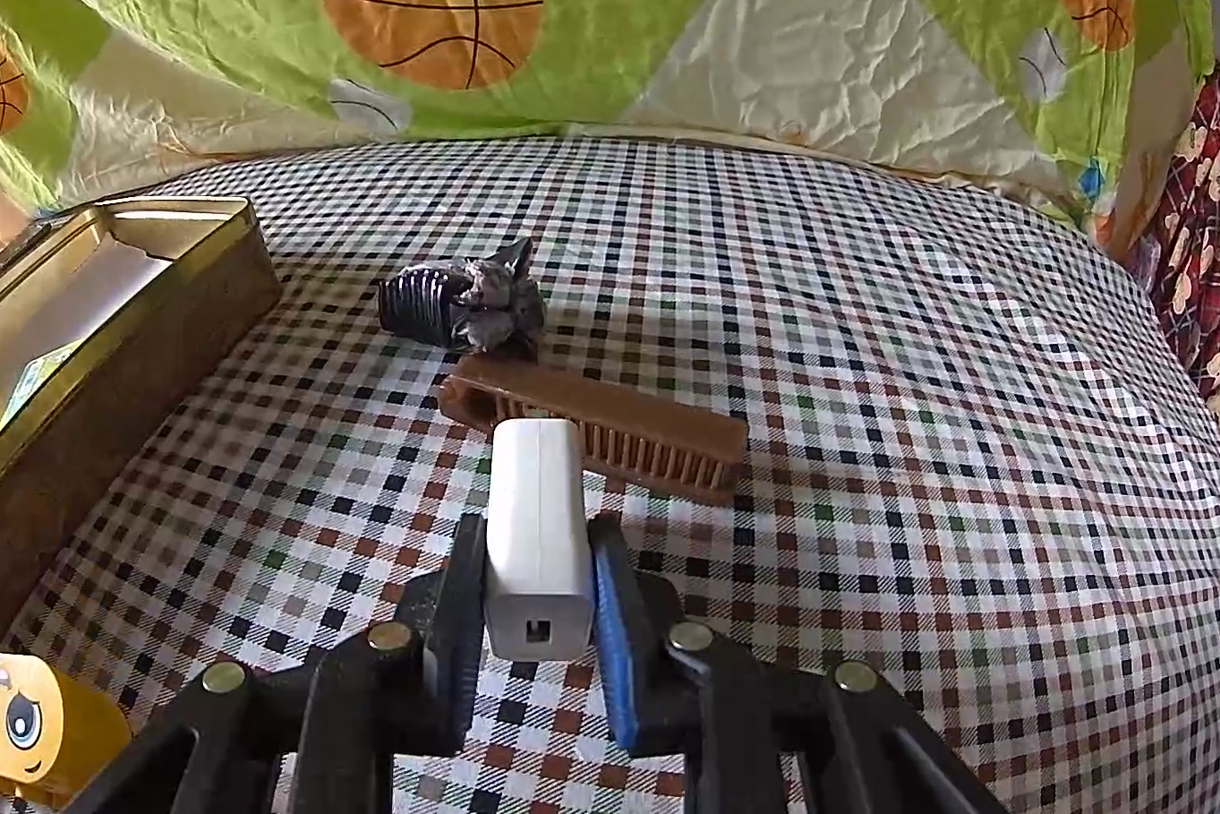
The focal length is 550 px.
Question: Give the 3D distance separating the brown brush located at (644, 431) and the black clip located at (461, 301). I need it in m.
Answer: 0.066 m

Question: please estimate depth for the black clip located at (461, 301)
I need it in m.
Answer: 0.163 m

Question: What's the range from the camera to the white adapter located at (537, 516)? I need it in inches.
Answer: 4.3 in

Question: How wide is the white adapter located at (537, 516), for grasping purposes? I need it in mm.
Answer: 20 mm

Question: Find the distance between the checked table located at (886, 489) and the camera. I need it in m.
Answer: 0.156 m

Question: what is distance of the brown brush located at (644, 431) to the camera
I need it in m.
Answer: 0.151 m

